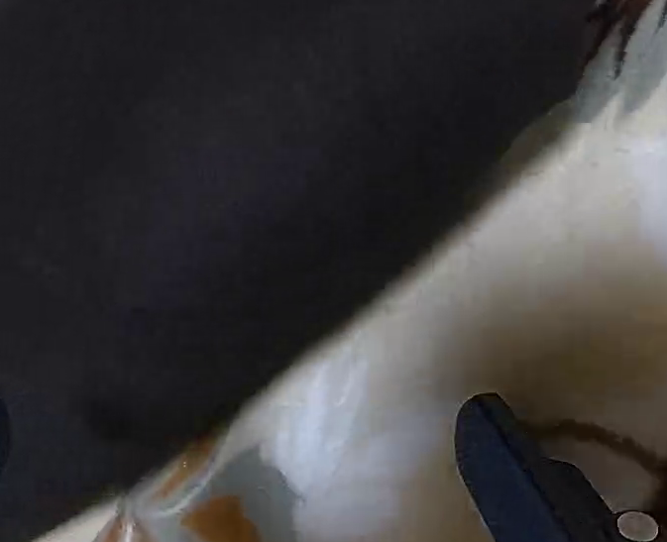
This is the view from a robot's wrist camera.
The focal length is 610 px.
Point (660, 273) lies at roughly 10.6 cm from the camera.
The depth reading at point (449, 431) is 13.4 cm.
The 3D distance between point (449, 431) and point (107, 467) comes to 11.1 cm.
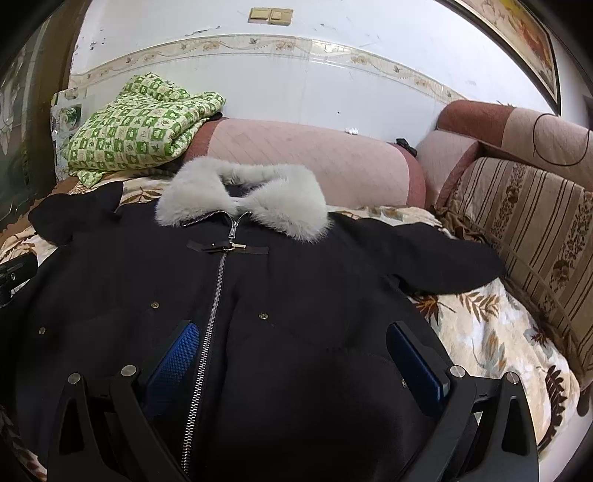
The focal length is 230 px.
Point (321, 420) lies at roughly 12.9 cm from the camera.
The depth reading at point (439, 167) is 67.3 cm.
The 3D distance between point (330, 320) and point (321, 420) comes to 11.6 cm.
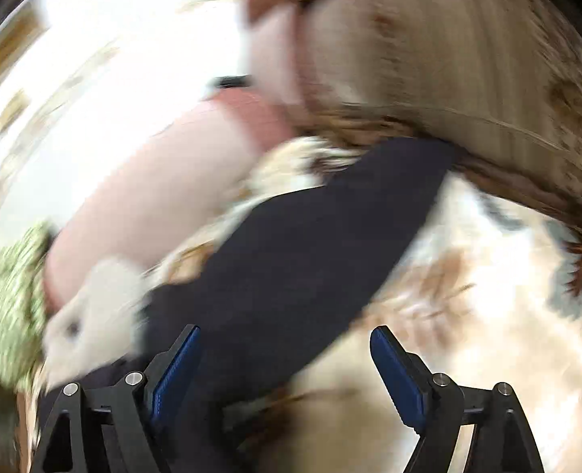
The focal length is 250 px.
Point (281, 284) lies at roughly 20.6 cm from the camera.
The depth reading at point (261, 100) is 52.9 cm.
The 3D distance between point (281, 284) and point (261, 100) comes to 49.4 cm.
